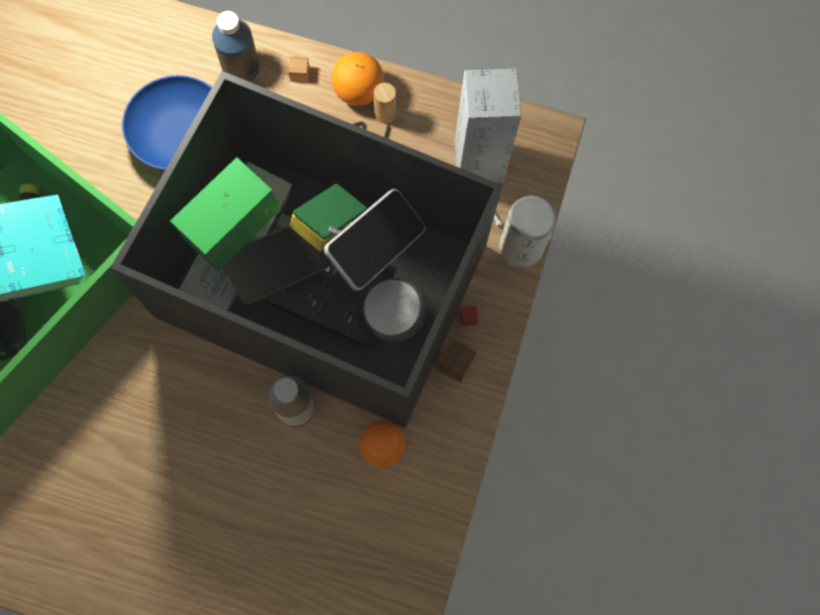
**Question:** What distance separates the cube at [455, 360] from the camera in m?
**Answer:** Approximately 1.31 m.

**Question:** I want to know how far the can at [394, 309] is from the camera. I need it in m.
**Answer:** Approximately 1.28 m.

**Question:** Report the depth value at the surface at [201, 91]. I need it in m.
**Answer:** Approximately 1.44 m.

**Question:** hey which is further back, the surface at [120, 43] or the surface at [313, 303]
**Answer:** The surface at [120, 43].

